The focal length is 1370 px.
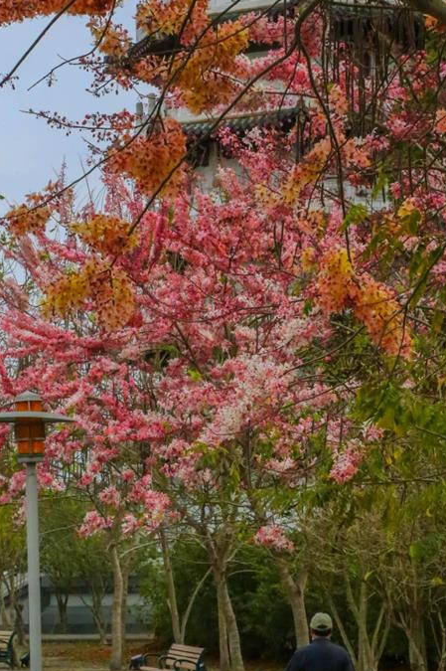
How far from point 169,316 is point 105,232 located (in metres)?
10.2

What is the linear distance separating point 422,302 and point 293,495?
2.44 metres

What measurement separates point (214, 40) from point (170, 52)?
256mm

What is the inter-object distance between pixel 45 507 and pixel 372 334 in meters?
28.1

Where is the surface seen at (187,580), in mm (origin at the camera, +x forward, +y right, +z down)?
(31092, -815, 5577)

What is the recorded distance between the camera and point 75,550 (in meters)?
36.9

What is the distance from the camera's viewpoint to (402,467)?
9904 millimetres

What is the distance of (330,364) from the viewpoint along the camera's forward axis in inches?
475

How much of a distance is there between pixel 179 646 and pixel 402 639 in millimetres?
3995

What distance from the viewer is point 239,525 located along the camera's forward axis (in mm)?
18278

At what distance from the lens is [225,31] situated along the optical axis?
7.06 meters

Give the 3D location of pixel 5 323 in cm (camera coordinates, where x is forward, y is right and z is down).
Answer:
(1768, -281, -15)

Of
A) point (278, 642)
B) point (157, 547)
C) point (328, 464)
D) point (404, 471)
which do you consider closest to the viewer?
point (404, 471)

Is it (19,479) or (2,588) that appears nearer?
(19,479)

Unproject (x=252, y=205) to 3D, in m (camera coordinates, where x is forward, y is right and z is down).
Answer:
(15.69, 0.34, -1.48)

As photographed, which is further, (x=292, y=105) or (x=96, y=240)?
(x=292, y=105)

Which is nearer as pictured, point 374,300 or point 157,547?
point 374,300

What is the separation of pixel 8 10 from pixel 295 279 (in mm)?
8798

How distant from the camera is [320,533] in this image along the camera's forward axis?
17.4 m

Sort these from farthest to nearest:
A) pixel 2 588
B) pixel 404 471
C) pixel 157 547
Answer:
pixel 2 588
pixel 157 547
pixel 404 471

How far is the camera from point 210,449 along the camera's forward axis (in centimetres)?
1509

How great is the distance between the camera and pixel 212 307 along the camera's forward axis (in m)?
15.8

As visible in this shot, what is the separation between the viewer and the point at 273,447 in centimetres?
1569
